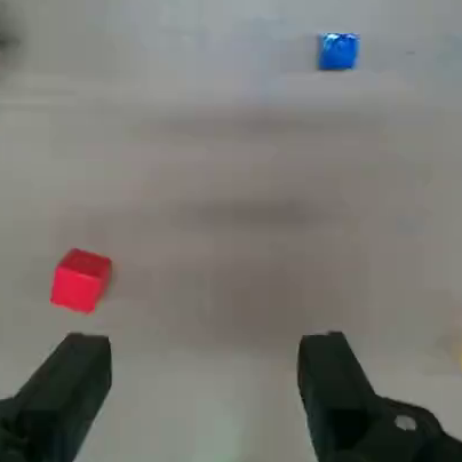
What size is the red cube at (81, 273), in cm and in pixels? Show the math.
Real span ≈ 6.8 cm
Edge pixels: (72, 309), (88, 252)
Span in pixels = sqrt((88 - 72)^2 + (309 - 252)^2) = 59 px
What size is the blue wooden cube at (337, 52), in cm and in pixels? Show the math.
Real span ≈ 3.5 cm
Edge pixels: (319, 52), (357, 52)
Span in pixels = 357 - 319 = 38 px
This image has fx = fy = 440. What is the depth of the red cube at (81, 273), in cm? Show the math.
Distance = focal length * real span / span in pixels = 440 * 6.8 / 59 = 50.7 cm
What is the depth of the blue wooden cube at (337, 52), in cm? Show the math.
Distance = focal length * real span / span in pixels = 440 * 3.5 / 38 = 40.5 cm
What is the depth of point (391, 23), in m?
0.441
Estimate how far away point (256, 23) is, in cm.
44.4
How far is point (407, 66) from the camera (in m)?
0.454
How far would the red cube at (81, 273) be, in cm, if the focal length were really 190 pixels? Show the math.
Distance = focal length * real span / span in pixels = 190 * 6.8 / 59 = 21.9 cm
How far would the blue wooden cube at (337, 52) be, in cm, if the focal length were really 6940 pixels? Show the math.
Distance = focal length * real span / span in pixels = 6940 * 3.5 / 38 = 639.2 cm
